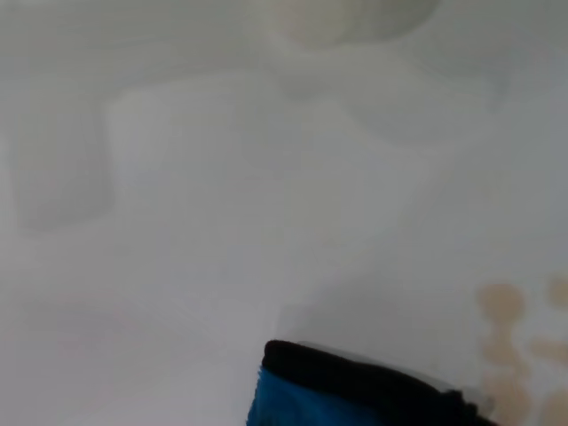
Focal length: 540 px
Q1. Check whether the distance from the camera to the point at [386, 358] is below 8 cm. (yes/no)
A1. No

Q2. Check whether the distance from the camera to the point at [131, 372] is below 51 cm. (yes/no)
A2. Yes

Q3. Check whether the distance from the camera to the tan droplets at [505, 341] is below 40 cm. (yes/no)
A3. Yes

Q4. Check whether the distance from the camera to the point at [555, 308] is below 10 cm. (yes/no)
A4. No

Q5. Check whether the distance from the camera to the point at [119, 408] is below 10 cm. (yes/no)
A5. No

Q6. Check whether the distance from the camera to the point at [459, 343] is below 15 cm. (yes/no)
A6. No

